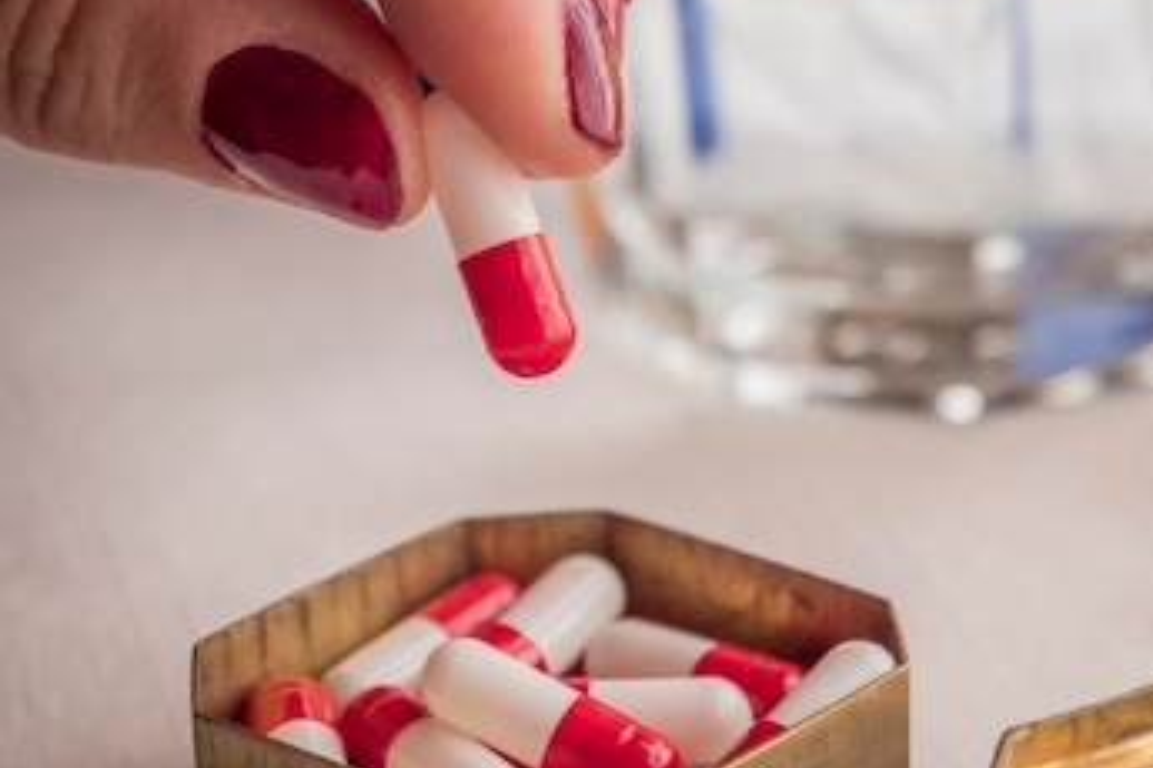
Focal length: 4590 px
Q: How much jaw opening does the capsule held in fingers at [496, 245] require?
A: 0.006 m
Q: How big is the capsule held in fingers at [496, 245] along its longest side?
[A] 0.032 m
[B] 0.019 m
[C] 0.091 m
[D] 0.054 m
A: [B] 0.019 m
